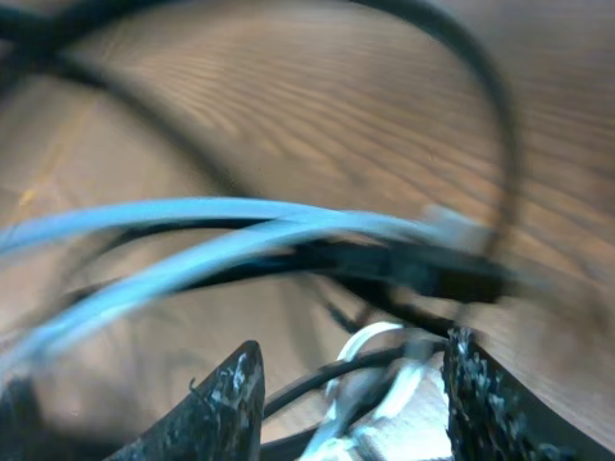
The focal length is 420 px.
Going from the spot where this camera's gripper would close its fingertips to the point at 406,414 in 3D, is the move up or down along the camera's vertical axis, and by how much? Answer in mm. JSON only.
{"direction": "down", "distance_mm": 71}

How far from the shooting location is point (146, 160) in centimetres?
55.4

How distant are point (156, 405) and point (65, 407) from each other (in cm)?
16.9

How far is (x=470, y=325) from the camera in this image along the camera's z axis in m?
0.228

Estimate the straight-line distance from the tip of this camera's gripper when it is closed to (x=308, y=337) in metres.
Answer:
0.208

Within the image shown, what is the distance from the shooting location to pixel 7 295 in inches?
28.10

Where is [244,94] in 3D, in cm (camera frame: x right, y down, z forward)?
(-6.8, -14.9, 46.0)

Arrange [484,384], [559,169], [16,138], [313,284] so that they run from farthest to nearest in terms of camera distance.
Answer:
[16,138], [313,284], [559,169], [484,384]

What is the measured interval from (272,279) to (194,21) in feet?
1.509

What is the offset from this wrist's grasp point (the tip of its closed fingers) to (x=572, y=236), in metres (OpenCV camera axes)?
(0.132, -0.031, 0.114)

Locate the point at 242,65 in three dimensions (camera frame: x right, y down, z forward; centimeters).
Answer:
(-7.3, -18.9, 48.2)

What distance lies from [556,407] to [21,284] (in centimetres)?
75.5

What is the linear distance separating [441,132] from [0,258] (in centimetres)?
83.8

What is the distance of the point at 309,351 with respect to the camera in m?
0.293

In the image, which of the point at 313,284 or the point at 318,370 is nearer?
the point at 318,370

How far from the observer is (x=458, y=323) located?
0.233 metres

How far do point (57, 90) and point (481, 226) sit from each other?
2.662ft

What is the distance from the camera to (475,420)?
0.064 metres

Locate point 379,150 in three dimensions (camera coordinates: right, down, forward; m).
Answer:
(0.055, -0.061, 0.312)

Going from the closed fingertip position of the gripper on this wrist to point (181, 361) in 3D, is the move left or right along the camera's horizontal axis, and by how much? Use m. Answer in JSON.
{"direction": "left", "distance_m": 0.119}

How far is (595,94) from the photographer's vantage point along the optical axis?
0.223 metres

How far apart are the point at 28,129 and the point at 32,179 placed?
9.2cm

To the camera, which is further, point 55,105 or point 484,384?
point 55,105

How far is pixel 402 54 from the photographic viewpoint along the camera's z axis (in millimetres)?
329

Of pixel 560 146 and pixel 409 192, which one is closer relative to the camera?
pixel 560 146

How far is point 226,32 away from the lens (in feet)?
1.764

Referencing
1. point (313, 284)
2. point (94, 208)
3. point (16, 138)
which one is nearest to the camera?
point (313, 284)
